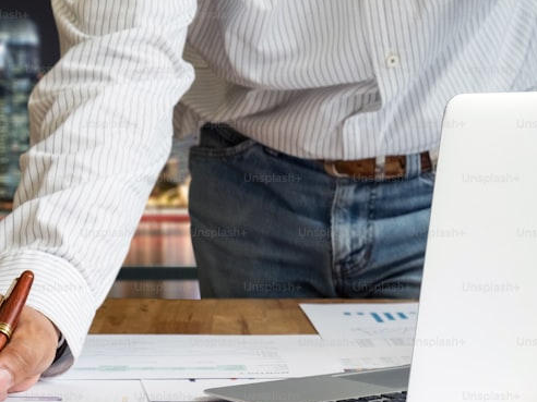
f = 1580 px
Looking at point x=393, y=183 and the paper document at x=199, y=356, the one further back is point x=393, y=183.
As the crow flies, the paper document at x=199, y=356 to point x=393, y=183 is 1.4 ft.
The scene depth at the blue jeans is 6.0 ft.
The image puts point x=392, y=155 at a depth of 6.0 ft.
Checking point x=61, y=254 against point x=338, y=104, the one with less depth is point x=61, y=254.
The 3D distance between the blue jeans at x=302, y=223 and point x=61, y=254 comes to 1.5 ft.
